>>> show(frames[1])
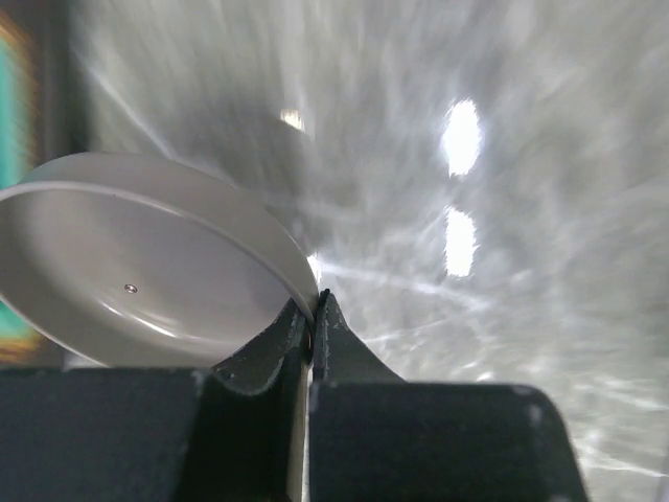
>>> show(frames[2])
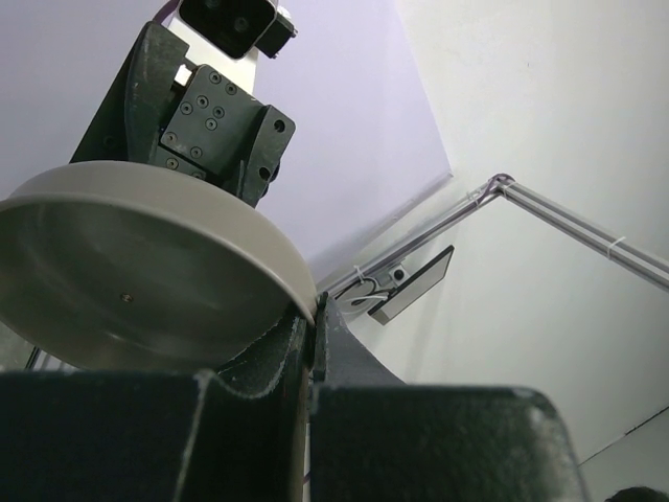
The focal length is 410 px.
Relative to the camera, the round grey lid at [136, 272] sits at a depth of 17.8 centimetres.
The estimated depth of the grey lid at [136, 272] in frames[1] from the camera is 16.1 centimetres.
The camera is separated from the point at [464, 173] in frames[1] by 19.6 centimetres.
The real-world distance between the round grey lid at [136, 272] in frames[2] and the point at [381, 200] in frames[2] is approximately 78.3 centimetres.
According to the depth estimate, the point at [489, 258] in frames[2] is 119.6 centimetres from the camera.
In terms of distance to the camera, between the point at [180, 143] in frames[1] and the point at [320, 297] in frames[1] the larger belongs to the point at [180, 143] in frames[1].
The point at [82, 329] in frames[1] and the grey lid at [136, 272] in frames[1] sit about 3.3 centimetres from each other.
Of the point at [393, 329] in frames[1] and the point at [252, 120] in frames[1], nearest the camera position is the point at [252, 120] in frames[1].
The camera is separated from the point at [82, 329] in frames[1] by 16.3 centimetres.
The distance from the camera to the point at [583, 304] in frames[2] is 148.8 centimetres.
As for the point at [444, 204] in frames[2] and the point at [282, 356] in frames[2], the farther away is the point at [444, 204] in frames[2].
